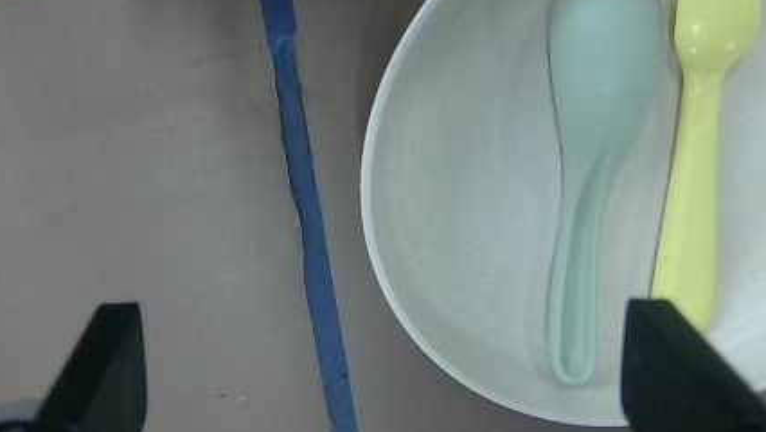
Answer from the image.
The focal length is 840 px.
How far does the hand have to reach forward to get level with the fork, in mm? Number only. 111
Approach-axis distance from fingertips to the plate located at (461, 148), please. (in mm) Number only. 130
Work out how much the end effector should move sideways and vertically to point at the fork. (in mm) Number only. Positive means left and down. -105, -54
how much left or right till im lined up with the plate
(in mm) Number only. Count left as positive. -33
